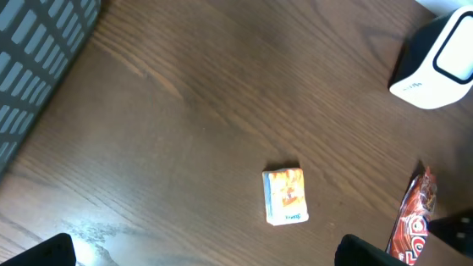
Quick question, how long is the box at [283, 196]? 0.077 metres
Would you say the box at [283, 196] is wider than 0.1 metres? No
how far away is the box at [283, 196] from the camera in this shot 0.378 metres
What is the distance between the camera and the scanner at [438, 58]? 0.381 metres
